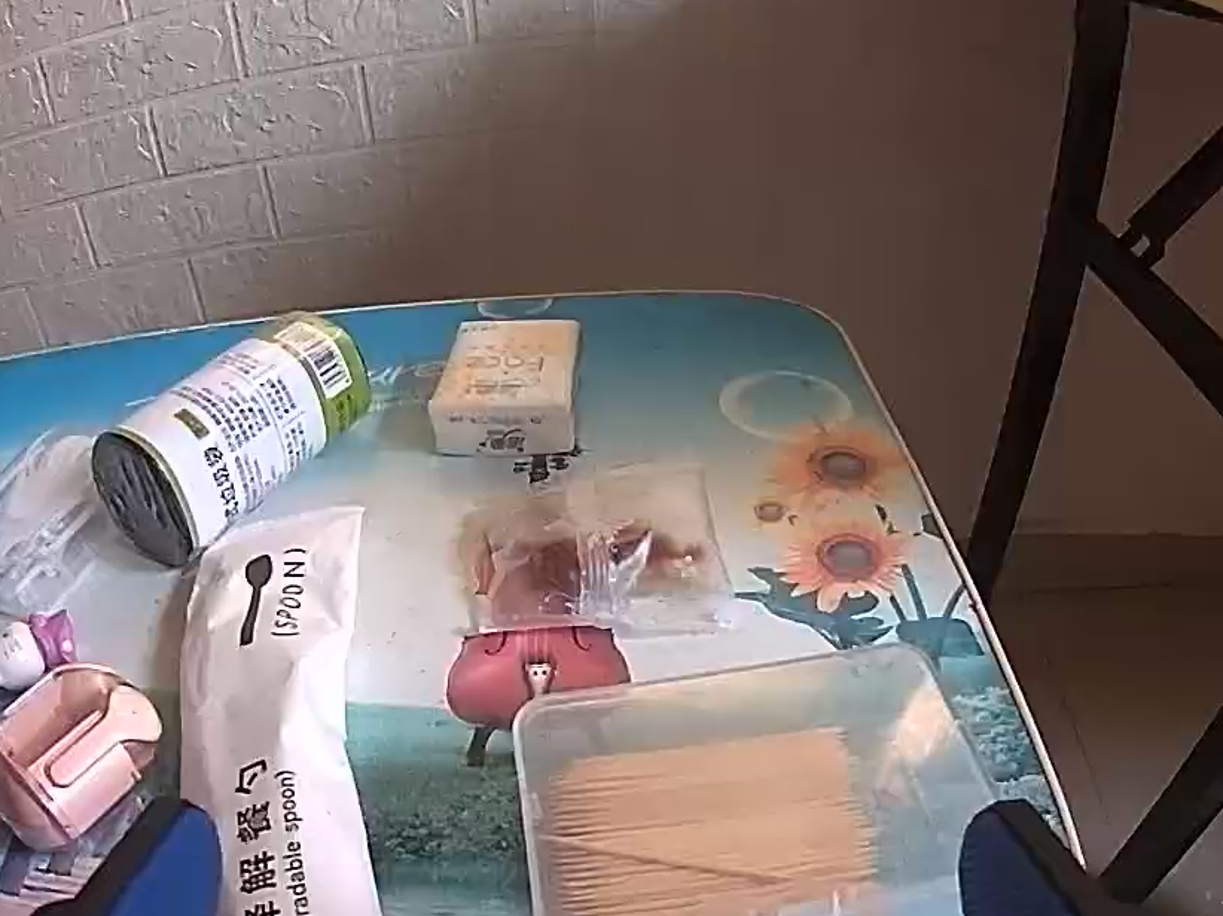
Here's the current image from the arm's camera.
Question: Any toothpick box in view? Yes or no?
Answer: Yes

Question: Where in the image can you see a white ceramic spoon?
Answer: Not in view

Question: Where in the image can you see a white spoon packet?
Answer: (287, 785)

